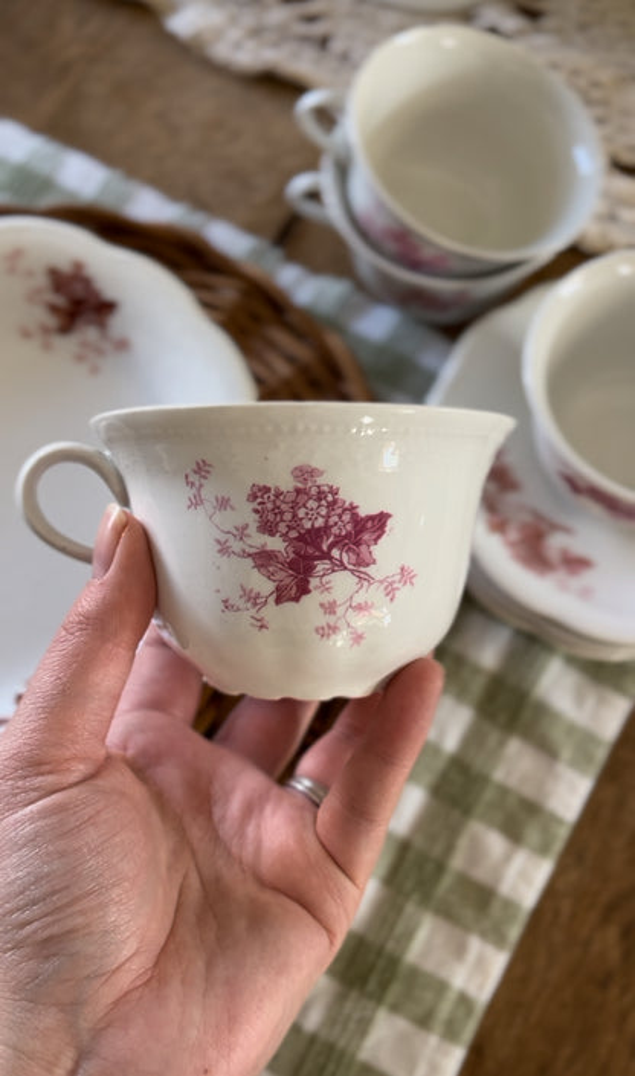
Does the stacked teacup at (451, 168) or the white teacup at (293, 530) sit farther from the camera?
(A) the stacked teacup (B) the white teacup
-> (A)
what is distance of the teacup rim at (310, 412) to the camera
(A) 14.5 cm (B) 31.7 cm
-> (B)
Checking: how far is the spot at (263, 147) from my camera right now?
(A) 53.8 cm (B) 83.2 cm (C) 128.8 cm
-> (A)
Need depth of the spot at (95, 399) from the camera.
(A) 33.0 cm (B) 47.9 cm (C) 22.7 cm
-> (B)
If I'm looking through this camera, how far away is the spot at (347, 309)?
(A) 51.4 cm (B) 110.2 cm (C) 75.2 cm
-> (A)
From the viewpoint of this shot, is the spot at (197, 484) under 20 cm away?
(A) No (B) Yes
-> (A)
